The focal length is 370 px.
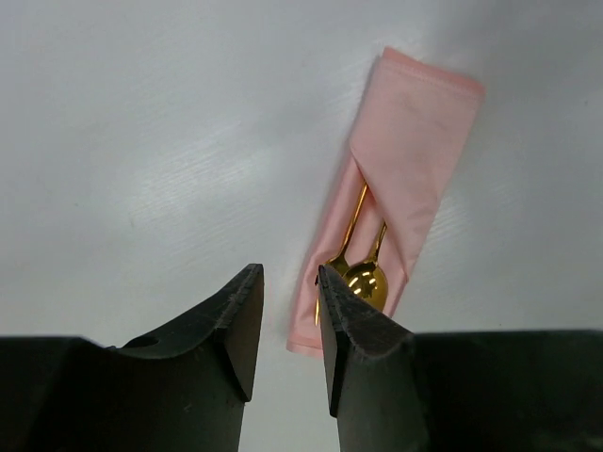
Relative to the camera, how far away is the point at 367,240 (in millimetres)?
307

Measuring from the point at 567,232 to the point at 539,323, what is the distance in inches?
3.45

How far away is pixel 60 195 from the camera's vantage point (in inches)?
12.06

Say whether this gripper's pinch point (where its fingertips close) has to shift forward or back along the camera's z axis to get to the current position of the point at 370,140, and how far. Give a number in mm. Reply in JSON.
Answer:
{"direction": "forward", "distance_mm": 134}

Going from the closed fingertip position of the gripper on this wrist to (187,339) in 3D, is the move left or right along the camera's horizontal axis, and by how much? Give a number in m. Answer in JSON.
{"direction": "left", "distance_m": 0.019}

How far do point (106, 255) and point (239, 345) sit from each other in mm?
273

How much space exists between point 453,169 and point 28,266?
0.37 meters

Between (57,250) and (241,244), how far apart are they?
0.527 ft

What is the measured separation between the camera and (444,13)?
0.28 meters

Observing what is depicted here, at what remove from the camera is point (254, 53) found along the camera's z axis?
0.28 meters

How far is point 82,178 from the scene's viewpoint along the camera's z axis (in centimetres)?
30.3

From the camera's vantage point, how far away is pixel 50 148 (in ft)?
0.97

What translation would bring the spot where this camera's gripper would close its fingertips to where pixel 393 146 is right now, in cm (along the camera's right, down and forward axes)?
(7.4, -8.1, 13.2)

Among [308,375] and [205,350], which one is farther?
[308,375]

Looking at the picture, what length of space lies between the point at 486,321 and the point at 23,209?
0.42m

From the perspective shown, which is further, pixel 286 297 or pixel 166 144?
pixel 286 297

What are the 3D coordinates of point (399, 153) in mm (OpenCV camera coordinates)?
(73, -60, 282)

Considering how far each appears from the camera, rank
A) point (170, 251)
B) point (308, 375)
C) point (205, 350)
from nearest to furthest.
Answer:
point (205, 350) < point (170, 251) < point (308, 375)

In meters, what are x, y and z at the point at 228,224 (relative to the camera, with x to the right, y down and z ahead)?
(-0.064, -0.006, 0.314)

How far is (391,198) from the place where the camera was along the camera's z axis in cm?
28.9

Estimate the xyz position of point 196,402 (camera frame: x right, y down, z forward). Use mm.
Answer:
(-18, 29, 61)

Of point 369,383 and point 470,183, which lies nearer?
point 369,383

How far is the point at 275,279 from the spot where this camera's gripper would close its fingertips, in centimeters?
17.9

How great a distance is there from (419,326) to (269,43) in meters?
0.27

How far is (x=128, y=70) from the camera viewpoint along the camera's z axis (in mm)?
284

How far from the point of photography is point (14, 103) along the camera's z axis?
289mm

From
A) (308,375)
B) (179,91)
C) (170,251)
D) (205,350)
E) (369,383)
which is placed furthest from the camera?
(308,375)
